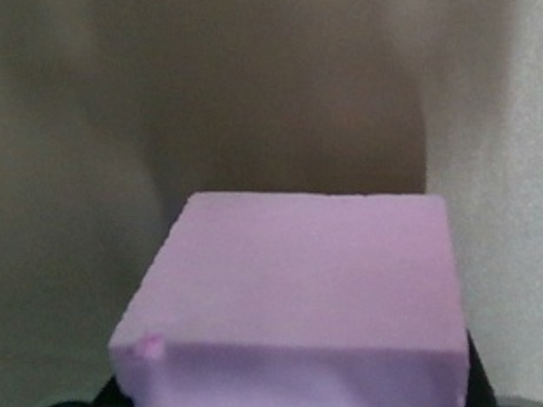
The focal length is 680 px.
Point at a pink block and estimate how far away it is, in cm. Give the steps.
Pixel: (291, 355)
Edge pixels: (114, 364), (466, 364)
Apparent span = 466 - 114 = 352 px
True span: about 6.1 cm
Distance = focal length * true span / apparent span = 680 * 6.1 / 352 = 11.8 cm
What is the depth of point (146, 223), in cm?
19.9
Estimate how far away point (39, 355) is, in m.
0.224
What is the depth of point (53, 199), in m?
0.199
